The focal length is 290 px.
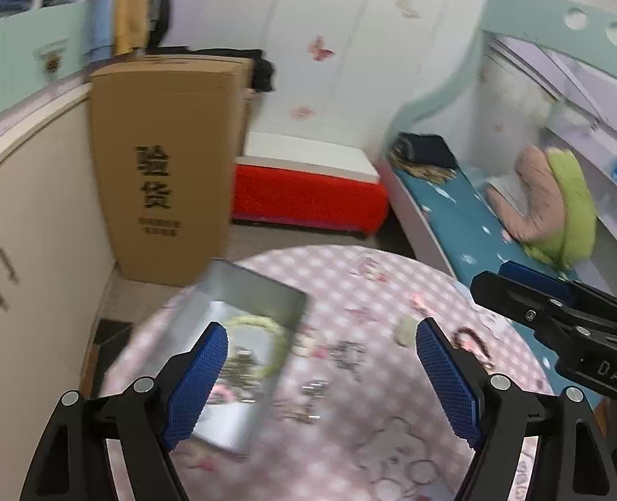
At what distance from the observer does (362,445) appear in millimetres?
212

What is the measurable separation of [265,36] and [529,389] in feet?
4.957

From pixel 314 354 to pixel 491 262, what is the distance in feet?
3.399

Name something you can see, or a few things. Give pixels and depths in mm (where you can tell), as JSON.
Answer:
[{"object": "silver tin", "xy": [254, 296], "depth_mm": 265}, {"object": "box", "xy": [164, 167], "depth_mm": 735}, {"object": "tabletop", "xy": [324, 491], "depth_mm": 175}, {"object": "pale green bead ring", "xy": [273, 329]}]

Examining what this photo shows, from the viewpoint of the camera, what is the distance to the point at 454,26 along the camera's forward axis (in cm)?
100.6

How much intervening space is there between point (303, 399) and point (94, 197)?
91.6 centimetres

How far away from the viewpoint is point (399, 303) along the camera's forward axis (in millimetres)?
347

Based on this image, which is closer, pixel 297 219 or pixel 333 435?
pixel 333 435

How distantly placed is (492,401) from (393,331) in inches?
10.24

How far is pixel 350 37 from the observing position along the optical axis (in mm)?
1087

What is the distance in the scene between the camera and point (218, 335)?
0.106 m

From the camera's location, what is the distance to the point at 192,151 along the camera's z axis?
0.715m

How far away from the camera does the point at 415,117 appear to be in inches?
54.75

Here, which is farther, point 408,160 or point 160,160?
point 408,160

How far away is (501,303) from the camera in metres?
0.116

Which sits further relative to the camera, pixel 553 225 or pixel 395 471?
pixel 553 225

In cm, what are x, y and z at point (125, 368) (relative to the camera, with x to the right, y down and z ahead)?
(-17.1, 10.8, 20.8)

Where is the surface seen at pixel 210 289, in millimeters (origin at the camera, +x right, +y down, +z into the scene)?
(-94, 37, 262)
